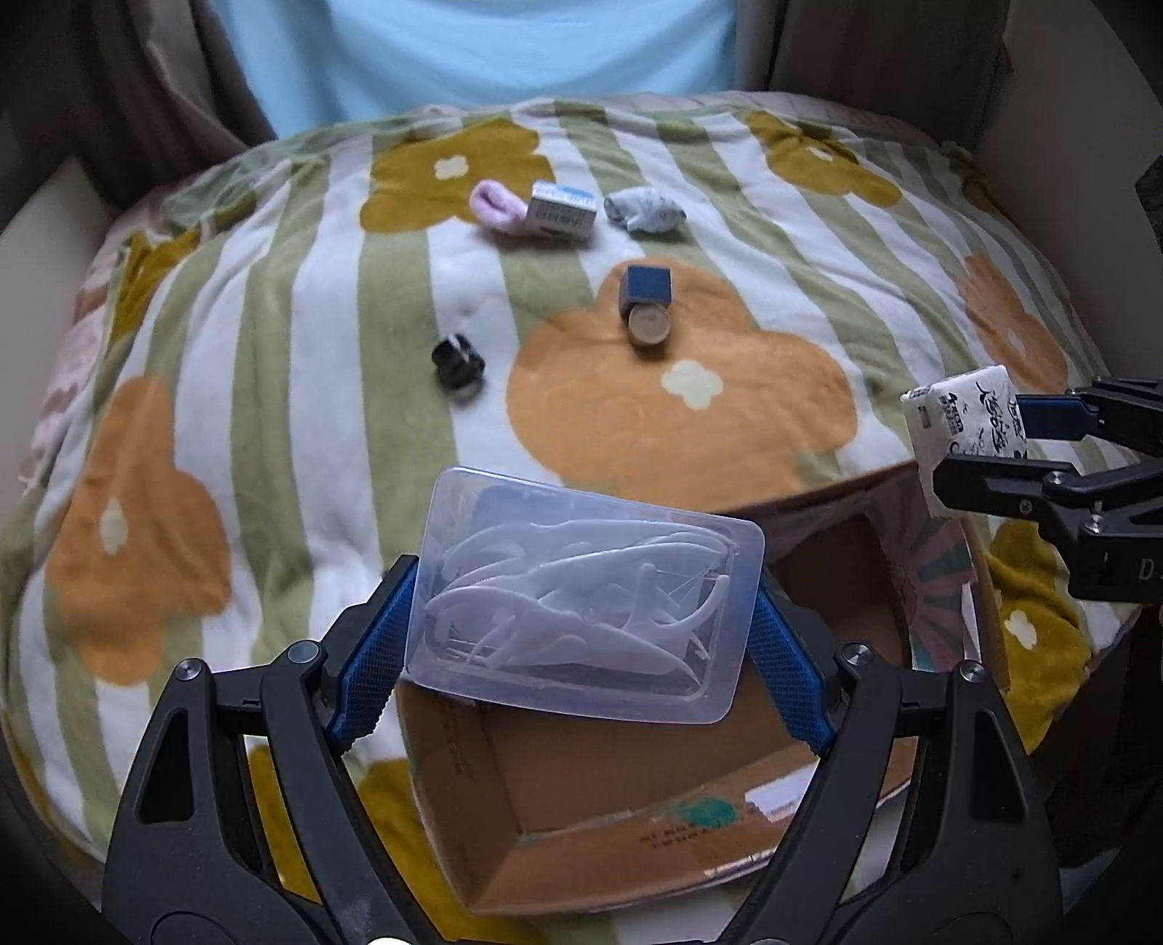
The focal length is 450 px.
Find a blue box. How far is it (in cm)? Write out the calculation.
Location: (644, 283)
Endpoints: (619, 291), (671, 291)
Span in the image = 671 - 619 = 52 px
Actual span ≈ 4.3 cm
Distance = focal length * actual span / span in the image = 450 * 4.3 / 52 = 37.2 cm
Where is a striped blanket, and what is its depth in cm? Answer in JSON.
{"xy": [260, 431], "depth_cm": 30.0}
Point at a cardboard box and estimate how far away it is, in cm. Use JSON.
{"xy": [543, 812], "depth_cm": 20.5}
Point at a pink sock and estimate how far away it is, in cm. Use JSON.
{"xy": [494, 205], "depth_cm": 40.1}
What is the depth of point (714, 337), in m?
0.37
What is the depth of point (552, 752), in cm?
22.3
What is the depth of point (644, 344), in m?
0.37
